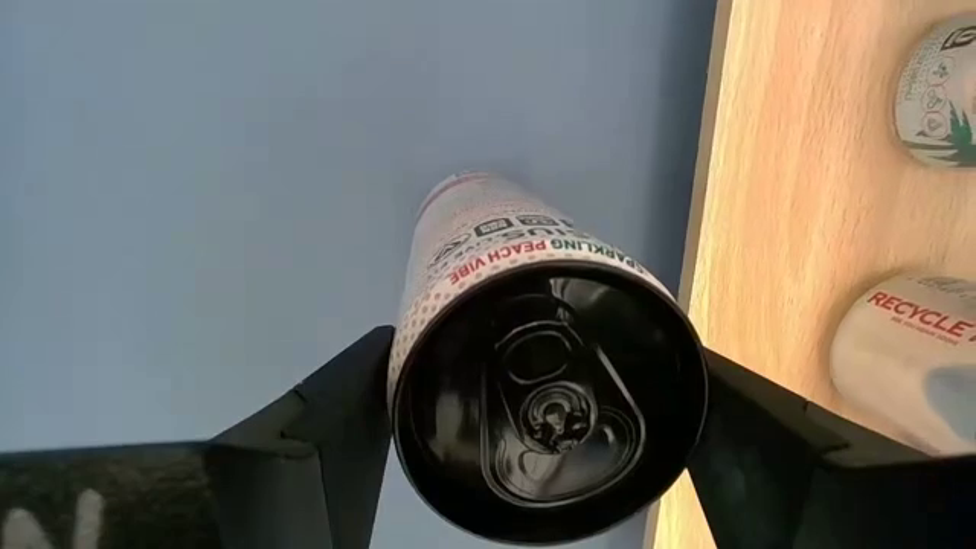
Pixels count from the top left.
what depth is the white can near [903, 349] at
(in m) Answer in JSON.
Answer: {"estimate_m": 0.185}
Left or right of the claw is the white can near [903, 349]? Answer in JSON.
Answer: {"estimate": "right"}
